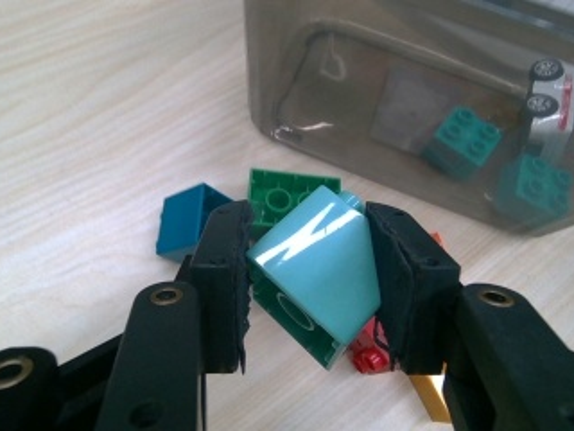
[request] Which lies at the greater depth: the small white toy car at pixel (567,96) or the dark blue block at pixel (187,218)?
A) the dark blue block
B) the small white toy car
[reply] A
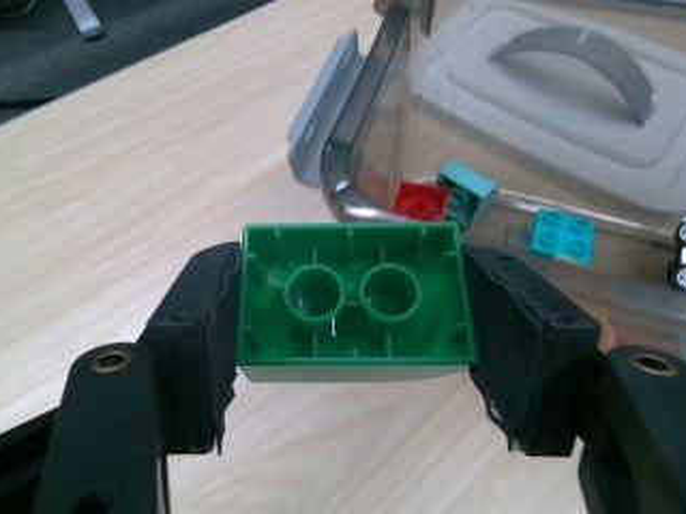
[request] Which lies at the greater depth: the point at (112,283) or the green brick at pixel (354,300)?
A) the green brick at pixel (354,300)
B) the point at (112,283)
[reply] B
